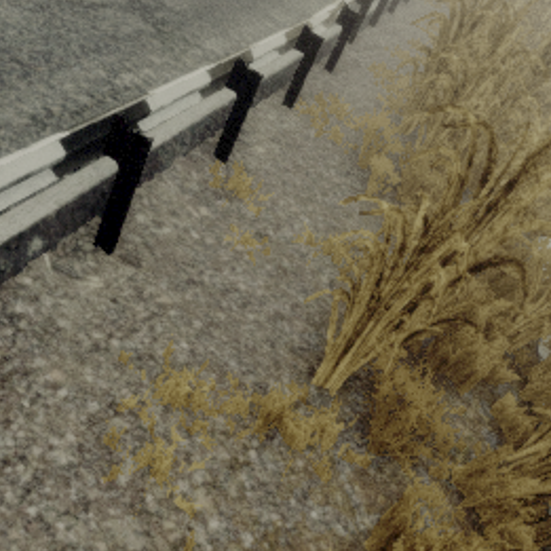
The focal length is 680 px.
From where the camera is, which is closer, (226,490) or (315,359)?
(226,490)

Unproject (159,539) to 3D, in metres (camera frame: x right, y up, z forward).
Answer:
(-0.54, -1.17, 3.16)

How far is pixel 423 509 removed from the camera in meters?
3.99

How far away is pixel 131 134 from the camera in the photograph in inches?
155

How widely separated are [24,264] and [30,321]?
0.44m

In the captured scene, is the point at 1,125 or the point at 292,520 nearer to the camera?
the point at 292,520

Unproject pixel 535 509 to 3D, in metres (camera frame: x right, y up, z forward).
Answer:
(1.49, -1.34, 4.26)

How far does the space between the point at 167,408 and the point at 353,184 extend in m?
3.84

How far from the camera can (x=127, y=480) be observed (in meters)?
3.31

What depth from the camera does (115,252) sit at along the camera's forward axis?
451cm

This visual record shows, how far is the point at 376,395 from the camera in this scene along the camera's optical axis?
388cm

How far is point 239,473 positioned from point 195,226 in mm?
2125

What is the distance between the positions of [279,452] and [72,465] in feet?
3.77

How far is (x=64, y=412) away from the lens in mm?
3431

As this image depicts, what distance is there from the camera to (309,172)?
6.73m

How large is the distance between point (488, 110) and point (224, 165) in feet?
10.1

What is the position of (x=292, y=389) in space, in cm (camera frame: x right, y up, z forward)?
(8, -67, 422)

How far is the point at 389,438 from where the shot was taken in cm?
404

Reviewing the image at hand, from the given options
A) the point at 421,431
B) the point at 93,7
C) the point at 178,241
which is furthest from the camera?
the point at 93,7

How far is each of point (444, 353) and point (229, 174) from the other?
2.41m

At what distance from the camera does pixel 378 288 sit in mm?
4075

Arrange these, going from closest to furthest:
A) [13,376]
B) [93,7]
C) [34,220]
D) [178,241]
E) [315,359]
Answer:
[13,376], [34,220], [315,359], [178,241], [93,7]
